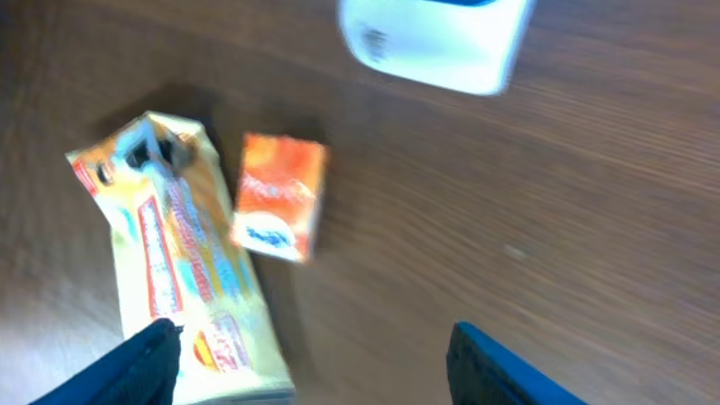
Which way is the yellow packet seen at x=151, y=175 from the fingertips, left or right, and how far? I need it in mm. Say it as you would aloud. Left one hundred eleven millimetres.
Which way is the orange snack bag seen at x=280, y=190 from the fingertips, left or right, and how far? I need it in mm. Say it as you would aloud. Left twenty millimetres.
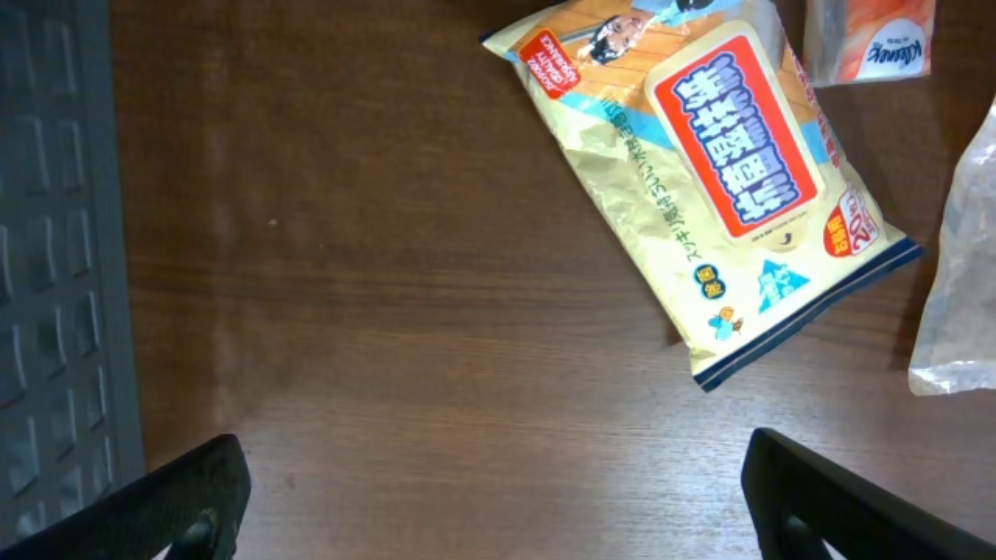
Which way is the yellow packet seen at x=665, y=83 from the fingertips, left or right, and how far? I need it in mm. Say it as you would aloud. Right seventy-seven millimetres.
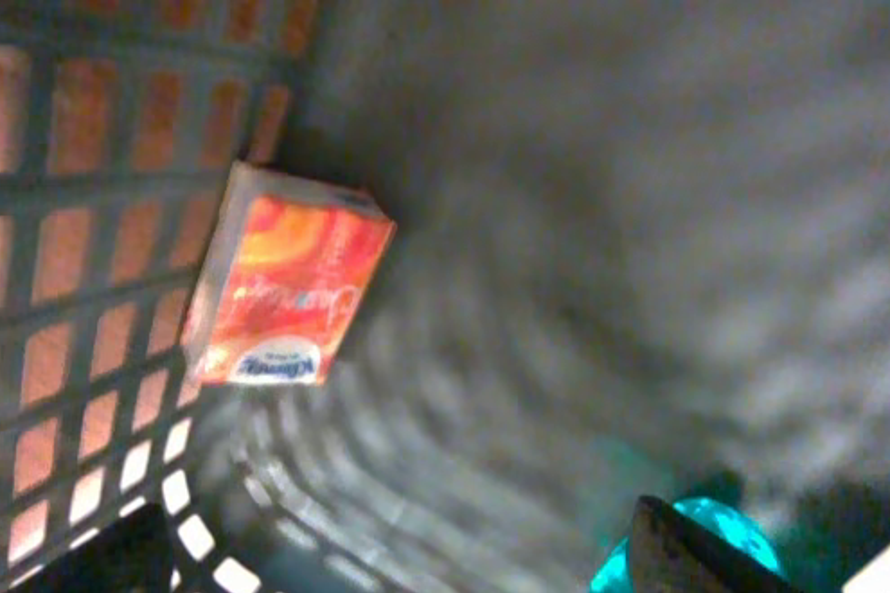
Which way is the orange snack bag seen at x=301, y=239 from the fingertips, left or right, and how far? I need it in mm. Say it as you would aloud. Left thirty-one millimetres.
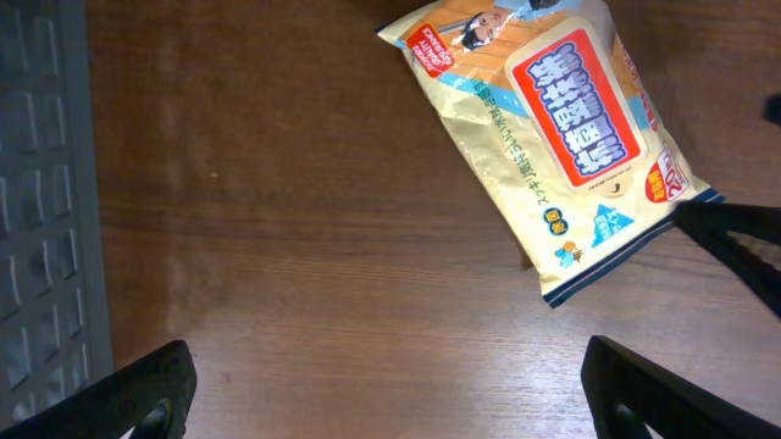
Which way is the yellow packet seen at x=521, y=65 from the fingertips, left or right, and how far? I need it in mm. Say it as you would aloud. Right seventy-seven millimetres.
